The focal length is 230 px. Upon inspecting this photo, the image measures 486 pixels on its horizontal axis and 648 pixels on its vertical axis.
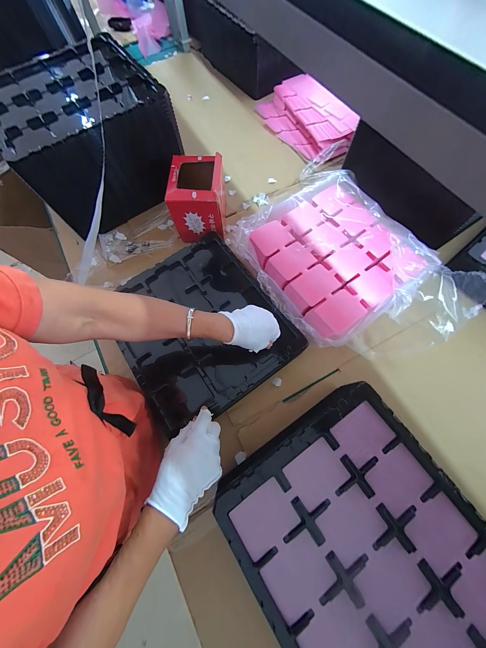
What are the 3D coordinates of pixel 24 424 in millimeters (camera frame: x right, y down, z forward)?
(-184, 84, 194)

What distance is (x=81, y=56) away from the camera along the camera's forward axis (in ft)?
1.90

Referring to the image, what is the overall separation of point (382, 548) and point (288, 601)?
153mm

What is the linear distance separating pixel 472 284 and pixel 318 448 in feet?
1.30

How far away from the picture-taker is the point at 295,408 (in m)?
0.50

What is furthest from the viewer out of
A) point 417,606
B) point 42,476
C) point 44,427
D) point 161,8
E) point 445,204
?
point 161,8

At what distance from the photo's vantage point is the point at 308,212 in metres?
0.59

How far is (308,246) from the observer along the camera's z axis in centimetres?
55.4

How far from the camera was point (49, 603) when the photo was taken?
158 millimetres

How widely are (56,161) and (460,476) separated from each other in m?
1.03

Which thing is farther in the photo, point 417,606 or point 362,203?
point 362,203

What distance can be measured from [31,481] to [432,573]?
0.51 meters

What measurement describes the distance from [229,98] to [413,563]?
4.501ft

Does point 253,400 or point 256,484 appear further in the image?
point 253,400

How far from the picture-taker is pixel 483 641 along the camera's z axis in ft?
0.99

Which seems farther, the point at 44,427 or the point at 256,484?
the point at 256,484

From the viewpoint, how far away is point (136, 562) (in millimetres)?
269

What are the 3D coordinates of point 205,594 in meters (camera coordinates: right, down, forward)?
(-0.068, 0.488, 0.414)

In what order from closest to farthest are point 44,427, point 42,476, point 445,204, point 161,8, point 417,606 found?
point 42,476, point 44,427, point 417,606, point 445,204, point 161,8

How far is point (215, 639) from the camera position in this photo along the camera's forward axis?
14.99 inches

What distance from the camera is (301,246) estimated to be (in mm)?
557

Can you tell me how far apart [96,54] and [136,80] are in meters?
0.15

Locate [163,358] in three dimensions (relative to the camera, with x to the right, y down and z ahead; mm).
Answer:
(-219, 95, 636)
